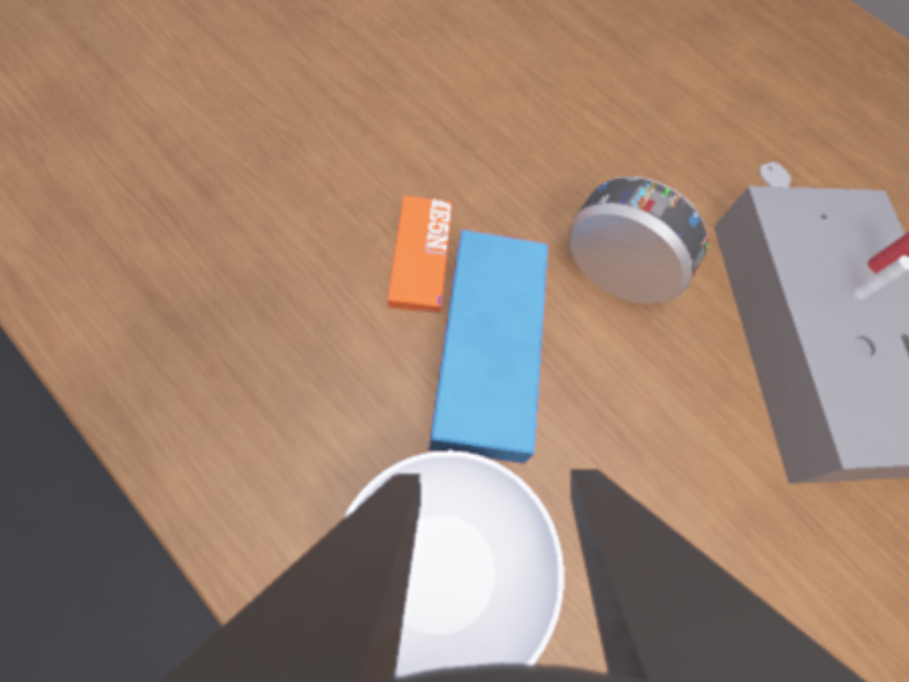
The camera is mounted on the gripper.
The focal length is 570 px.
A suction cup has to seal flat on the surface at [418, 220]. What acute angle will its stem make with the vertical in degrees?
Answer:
0
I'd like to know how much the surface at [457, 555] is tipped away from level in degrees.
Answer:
0
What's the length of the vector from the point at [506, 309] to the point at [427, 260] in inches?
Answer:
2.7
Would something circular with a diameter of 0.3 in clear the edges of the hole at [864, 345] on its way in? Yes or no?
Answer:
Yes.
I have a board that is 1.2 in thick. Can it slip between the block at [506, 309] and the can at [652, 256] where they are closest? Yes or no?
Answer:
No.
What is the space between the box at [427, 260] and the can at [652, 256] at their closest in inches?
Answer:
3.2
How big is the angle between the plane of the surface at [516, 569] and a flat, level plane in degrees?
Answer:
52
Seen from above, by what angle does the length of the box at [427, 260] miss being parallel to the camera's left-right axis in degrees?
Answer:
85
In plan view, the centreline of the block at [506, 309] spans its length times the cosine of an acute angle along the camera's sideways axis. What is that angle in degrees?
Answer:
83
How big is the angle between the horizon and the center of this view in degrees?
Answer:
65
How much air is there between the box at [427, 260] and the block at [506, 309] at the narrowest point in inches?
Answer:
0.2
